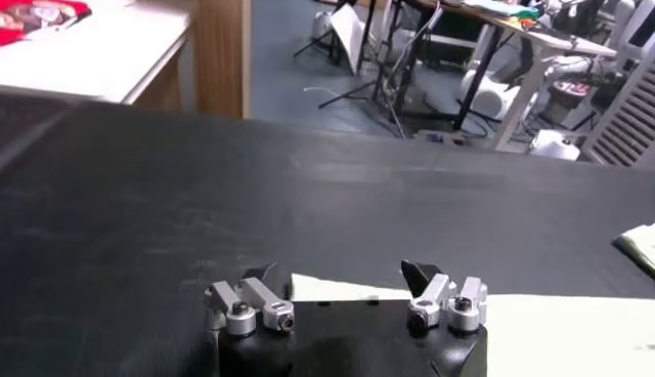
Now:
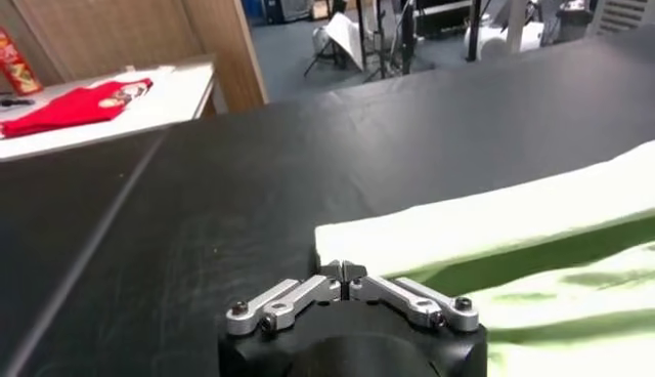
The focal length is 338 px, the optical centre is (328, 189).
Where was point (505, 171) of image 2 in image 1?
out of view
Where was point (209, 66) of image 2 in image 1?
[184, 15]
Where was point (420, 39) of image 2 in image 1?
[418, 63]
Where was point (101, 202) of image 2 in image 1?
out of view
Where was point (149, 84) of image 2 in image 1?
[84, 13]
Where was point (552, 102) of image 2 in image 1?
out of view
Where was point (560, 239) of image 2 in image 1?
out of view
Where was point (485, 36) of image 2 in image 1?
[483, 86]
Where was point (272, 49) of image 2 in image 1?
[268, 15]
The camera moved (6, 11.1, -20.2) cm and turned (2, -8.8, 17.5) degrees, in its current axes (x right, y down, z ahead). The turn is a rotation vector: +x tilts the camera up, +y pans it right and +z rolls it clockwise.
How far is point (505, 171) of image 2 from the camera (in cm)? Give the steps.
In image 1: out of view, so can't triangulate
Estimated depth ≈ 35.2 cm
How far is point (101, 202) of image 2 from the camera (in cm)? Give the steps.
In image 1: out of view, so can't triangulate
Estimated depth ≈ 42.9 cm
